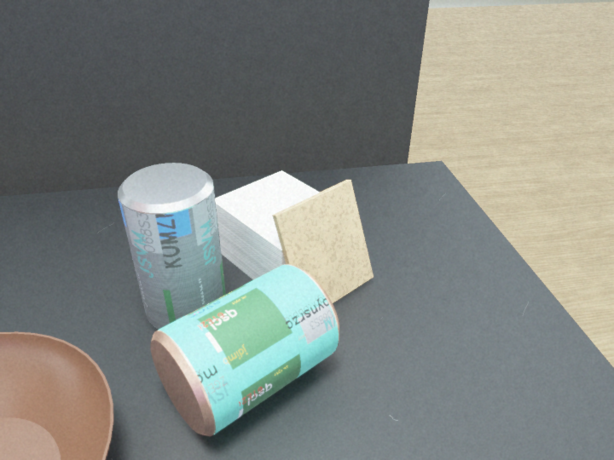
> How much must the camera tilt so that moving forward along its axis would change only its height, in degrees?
55
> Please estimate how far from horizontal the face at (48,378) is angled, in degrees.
44
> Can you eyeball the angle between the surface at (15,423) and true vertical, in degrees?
90
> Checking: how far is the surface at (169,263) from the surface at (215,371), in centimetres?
9.6
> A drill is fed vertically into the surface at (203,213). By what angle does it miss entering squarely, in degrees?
90
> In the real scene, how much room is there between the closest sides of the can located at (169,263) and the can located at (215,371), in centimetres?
2.4
